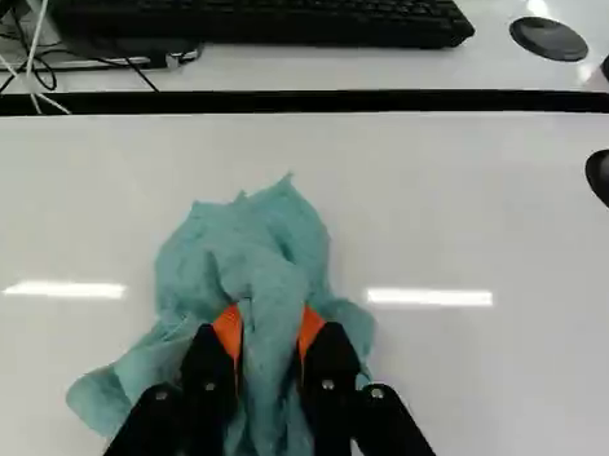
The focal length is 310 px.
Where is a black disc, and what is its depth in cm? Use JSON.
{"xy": [543, 36], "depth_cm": 34.7}
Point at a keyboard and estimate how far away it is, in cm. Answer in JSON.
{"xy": [204, 8], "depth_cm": 31.6}
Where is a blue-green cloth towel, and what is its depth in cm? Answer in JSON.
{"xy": [252, 251], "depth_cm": 18.3}
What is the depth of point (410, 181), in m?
0.261
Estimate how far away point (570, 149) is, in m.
0.278
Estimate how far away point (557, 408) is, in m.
0.181
